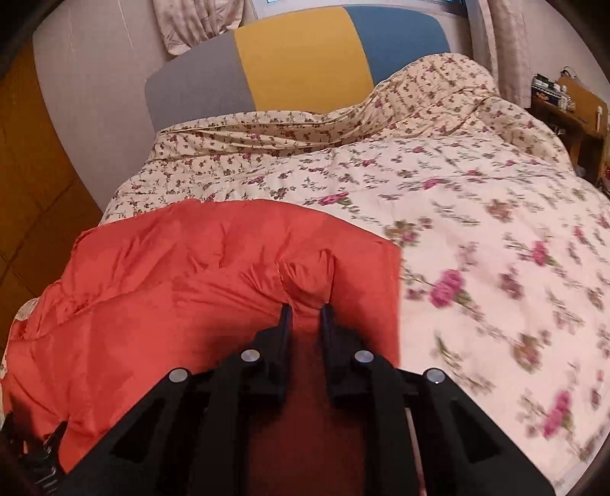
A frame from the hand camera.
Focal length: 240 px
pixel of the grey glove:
can't see any grey glove
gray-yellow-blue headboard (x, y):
301,65
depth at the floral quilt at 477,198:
162 mm
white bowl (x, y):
not visible
